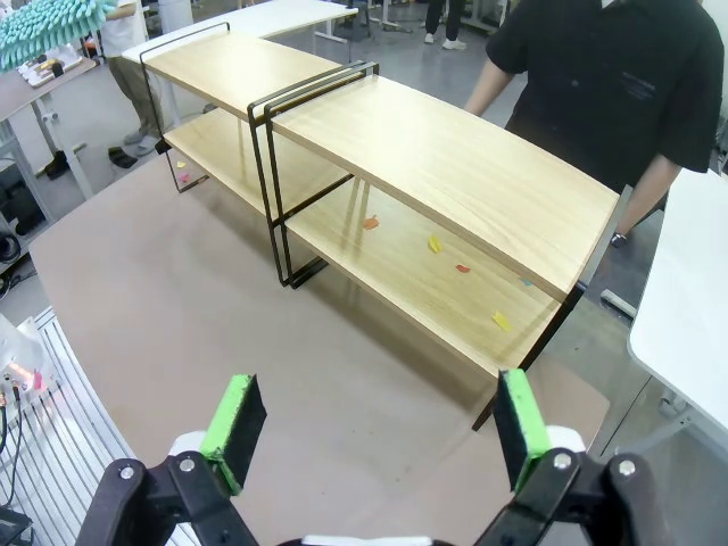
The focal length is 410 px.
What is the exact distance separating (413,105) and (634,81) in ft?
1.351

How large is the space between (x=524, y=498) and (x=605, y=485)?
0.072ft

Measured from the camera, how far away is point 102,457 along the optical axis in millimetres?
634

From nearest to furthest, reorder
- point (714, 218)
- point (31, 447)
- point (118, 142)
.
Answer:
point (31, 447), point (714, 218), point (118, 142)

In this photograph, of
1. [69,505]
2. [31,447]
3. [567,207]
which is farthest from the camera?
[31,447]

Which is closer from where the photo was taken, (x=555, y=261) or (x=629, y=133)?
(x=555, y=261)

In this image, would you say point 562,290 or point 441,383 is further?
point 441,383

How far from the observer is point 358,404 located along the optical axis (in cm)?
60.8

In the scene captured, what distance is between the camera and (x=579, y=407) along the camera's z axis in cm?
60.1

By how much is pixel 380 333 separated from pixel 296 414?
0.642 feet

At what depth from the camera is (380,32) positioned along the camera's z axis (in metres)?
3.662

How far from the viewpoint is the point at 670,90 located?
50.4cm

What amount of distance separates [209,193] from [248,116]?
18.94 inches

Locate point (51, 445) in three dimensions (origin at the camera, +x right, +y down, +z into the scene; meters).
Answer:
(-0.656, 0.344, 0.632)

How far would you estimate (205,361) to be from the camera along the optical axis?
64.0 cm

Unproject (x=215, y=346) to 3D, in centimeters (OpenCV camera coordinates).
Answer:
(-25.2, 11.0, 65.8)

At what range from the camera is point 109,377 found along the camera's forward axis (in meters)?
0.605

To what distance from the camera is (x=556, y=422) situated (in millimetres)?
584

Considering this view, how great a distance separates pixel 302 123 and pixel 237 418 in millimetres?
427

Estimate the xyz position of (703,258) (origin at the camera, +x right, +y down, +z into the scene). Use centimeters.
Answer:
(90.5, -5.9, 83.1)

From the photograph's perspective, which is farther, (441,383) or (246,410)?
(441,383)

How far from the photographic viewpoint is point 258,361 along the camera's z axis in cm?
64.5

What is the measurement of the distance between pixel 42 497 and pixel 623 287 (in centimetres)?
220.1
